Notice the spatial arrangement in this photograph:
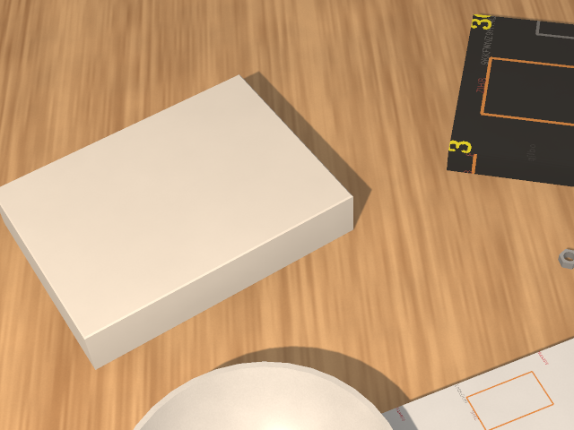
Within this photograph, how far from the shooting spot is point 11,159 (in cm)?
66.8

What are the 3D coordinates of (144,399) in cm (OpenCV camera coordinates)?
(-7.3, 9.5, 55.2)

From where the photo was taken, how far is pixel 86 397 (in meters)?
0.56

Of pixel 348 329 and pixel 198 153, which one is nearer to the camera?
pixel 348 329

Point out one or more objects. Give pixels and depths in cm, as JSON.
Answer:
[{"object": "box", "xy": [172, 217], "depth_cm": 59.0}]

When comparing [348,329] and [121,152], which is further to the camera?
[121,152]

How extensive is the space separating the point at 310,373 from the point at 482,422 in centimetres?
8.7

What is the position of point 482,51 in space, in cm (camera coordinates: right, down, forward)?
(12.5, -10.5, 68.5)

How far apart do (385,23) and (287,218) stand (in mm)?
209

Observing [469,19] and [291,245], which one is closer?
[291,245]

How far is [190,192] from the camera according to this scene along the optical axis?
0.60 meters

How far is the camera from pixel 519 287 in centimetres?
58.5

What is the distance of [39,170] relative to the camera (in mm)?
618

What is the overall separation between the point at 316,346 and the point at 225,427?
72 millimetres

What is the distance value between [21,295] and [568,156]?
32.3 cm

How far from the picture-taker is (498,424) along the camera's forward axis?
519 millimetres

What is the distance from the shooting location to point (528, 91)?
2.162 feet

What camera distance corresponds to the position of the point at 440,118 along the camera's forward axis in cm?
67.1
